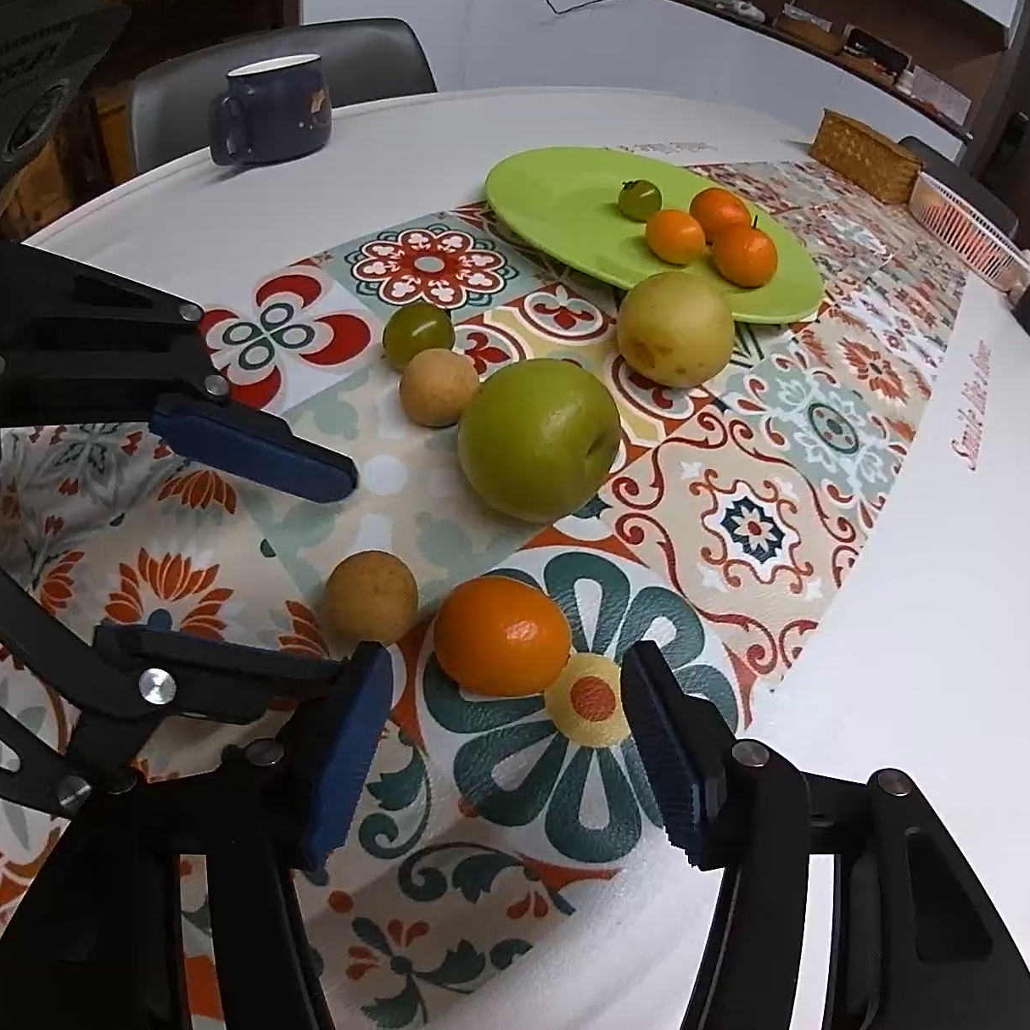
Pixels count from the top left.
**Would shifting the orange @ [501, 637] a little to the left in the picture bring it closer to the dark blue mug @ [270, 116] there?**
yes

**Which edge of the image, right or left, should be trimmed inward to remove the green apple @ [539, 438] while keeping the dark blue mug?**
right

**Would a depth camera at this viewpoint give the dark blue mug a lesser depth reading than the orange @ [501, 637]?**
no

